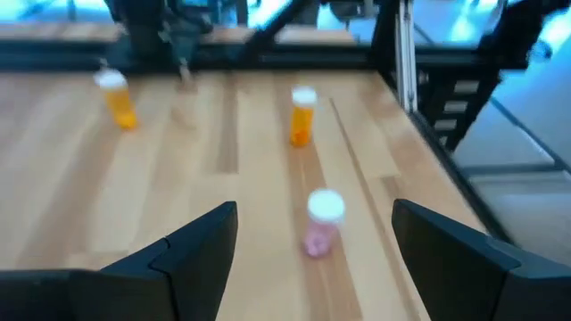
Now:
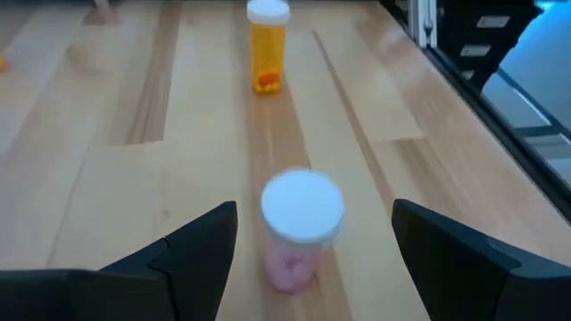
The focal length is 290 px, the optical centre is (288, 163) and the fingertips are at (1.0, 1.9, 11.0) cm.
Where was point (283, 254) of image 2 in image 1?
[313, 235]
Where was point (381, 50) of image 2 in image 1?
[377, 113]
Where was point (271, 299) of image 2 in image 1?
[307, 262]
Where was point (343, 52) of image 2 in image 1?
[350, 115]
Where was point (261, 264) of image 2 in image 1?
[301, 242]
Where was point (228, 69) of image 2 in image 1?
[274, 126]
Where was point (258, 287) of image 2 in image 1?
[299, 256]
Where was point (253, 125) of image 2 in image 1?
[292, 165]
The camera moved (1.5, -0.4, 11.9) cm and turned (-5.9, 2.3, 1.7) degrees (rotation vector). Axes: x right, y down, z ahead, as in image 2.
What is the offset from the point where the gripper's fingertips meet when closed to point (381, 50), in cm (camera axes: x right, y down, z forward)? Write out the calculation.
In image 1: (377, 113)
Lens distortion: small
Corrected for the turn = (377, 113) rotated by (5.9, -2.3, -1.7) degrees = (364, 80)
Shift in y = 80 - 50 = 30 px
Pixels from centre = 80 - 163 = -83 px
Depth = (focal length * move down - pixels from centre * move ahead) / shift = (290 * (-0.4) - (-83) * 11.9) / 30 = (-116 - (-987.7)) / 30 = 871.7 / 30 = 29.1 cm
Right of the camera = (x - centre x) * depth / focal length = (381 - 288) * 29.1 / 290 = 9.3 cm
Down from the camera = (y - centre y) * depth / focal length = (50 - 163) * 29.1 / 290 = -11.3 cm
Offset = (right, down, depth) - fingertips = (9.3, -11.3, 29.1) - (1.0, 1.9, 11.0) = (8.3, -13.2, 18.1) cm
Between the fingers? no
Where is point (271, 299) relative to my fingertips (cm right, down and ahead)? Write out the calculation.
In image 1: (307, 262)
Lens distortion: small
Corrected for the turn = (307, 262) rotated by (5.9, -2.3, -1.7) degrees = (297, 229)
Shift in y = 229 - 299 = -70 px
Pixels from centre = 229 - 163 = 66 px
Depth = (focal length * move down - pixels from centre * move ahead) / shift = (290 * (-0.4) - 66 * 11.9) / (-70) = (-116 - 785.4) / (-70) = -901.4 / (-70) = 12.9 cm
Right of the camera = (x - centre x) * depth / focal length = (271 - 288) * 12.9 / 290 = -0.8 cm
Down from the camera = (y - centre y) * depth / focal length = (299 - 163) * 12.9 / 290 = 6.0 cm
Offset = (right, down, depth) - fingertips = (-0.8, 6.0, 12.9) - (1.0, 1.9, 11.0) = (-1.8, 4.1, 1.9) cm
Between the fingers? no
